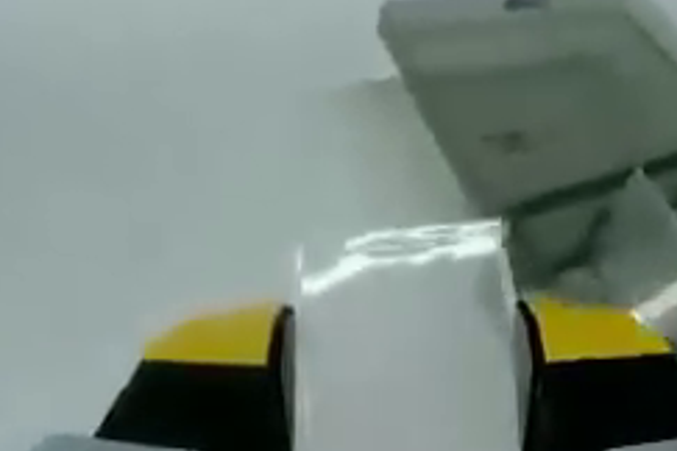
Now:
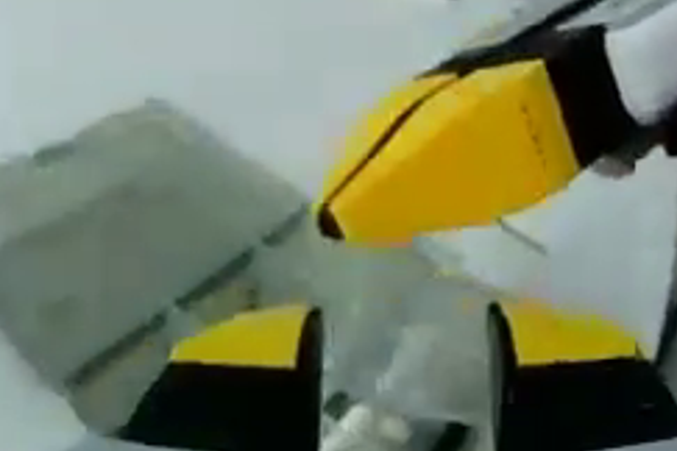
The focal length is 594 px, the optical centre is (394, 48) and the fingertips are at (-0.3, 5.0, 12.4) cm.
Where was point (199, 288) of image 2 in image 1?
[662, 160]
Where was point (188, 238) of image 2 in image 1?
[649, 114]
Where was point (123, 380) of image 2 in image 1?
[568, 220]
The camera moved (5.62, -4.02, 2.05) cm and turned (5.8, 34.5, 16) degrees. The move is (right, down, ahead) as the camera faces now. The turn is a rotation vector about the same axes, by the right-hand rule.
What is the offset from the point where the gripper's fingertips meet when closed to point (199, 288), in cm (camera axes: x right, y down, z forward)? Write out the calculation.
Same point in image 1: (662, 160)
Lens distortion: too large to triangulate
Depth ≈ 21.5 cm
Right of the camera ≈ -7.8 cm
Down from the camera ≈ 9.6 cm
From the fingertips = (right, down, depth) - fingertips = (-7.8, 9.6, 21.5) - (-0.3, 5.0, 12.4) = (-7.5, 4.6, 9.1) cm
Would the fingertips close on that exact spot? no
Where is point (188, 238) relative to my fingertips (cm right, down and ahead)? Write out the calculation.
Same point in image 1: (649, 114)
Lens distortion: too large to triangulate
Depth ≈ 25.7 cm
Right of the camera ≈ -9.7 cm
Down from the camera ≈ 8.9 cm
From the fingertips = (right, down, depth) - fingertips = (-9.7, 8.9, 25.7) - (-0.3, 5.0, 12.4) = (-9.4, 3.9, 13.3) cm
Would the fingertips close on that exact spot? no
